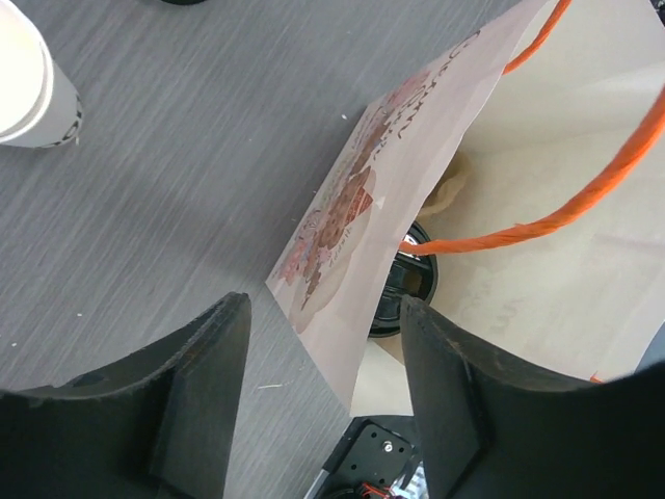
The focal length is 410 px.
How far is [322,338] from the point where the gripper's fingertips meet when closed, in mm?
48

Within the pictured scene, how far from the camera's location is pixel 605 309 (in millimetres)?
200

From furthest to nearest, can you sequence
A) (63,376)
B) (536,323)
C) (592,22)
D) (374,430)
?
(374,430), (63,376), (536,323), (592,22)

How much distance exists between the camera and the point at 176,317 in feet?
1.247

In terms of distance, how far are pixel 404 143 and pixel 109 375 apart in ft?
0.565

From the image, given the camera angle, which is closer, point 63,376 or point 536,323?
point 536,323

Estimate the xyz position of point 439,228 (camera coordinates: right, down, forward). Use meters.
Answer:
(0.093, -0.021, 0.361)

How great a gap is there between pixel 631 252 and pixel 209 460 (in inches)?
8.52

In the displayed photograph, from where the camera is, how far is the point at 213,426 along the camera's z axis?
0.332 ft

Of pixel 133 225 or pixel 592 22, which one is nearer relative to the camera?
pixel 592 22

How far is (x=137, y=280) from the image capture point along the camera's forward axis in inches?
14.48

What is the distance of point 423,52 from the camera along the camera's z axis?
425mm

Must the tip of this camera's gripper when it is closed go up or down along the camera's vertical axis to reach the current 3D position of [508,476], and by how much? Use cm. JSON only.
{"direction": "down", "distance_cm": 1.8}

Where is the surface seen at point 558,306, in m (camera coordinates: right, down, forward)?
(0.124, 0.030, 0.223)

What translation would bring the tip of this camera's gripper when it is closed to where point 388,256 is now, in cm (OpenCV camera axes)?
(2.4, -1.7, 0.6)

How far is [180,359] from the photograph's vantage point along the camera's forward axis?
0.284 feet

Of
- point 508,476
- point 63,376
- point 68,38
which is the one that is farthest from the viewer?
point 63,376

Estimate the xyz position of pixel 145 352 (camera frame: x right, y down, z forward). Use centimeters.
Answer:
(-4.2, 2.3, 9.1)

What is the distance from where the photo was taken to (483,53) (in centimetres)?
18.4

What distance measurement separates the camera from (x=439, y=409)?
0.096 m

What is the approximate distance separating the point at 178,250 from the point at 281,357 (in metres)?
0.145

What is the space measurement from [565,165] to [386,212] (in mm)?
164

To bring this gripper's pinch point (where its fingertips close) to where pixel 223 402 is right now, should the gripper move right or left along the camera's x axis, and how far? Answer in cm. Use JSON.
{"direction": "left", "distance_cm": 2.7}

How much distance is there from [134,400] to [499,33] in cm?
19.7

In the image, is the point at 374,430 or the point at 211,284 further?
the point at 374,430

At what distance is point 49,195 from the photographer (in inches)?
13.47

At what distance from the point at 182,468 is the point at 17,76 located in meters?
0.249
